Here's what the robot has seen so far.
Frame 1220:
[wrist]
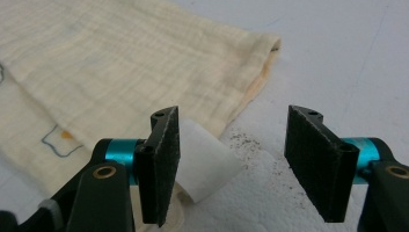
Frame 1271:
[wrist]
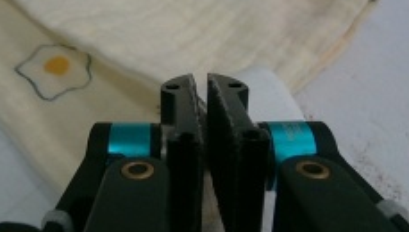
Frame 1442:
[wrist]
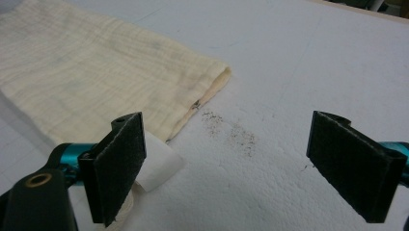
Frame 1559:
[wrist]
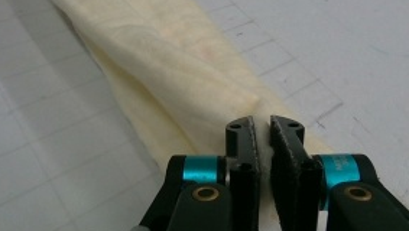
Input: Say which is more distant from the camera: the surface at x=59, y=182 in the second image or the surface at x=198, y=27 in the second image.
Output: the surface at x=198, y=27 in the second image
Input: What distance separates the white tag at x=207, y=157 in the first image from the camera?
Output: about 132 mm
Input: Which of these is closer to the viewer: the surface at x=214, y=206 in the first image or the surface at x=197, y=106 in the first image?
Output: the surface at x=214, y=206 in the first image
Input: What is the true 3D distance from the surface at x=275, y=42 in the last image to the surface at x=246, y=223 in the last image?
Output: about 145 mm
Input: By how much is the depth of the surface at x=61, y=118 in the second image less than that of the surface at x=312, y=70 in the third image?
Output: 79 mm
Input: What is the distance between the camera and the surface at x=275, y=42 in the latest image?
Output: about 195 mm
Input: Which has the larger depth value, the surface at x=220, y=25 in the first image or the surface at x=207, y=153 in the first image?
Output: the surface at x=220, y=25 in the first image
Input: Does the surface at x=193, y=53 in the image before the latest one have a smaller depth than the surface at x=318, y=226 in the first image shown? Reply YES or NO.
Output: NO
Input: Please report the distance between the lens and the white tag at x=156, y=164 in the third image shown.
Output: about 134 mm
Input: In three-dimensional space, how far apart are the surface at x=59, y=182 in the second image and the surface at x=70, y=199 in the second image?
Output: about 59 mm
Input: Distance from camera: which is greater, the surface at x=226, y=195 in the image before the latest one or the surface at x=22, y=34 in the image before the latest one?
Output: the surface at x=22, y=34 in the image before the latest one
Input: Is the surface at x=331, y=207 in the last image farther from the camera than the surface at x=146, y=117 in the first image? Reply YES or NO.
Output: NO
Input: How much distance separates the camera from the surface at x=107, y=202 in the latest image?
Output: about 122 mm
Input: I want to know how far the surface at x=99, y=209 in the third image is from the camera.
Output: about 65 mm
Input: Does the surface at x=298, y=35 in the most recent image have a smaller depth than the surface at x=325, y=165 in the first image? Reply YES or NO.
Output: NO
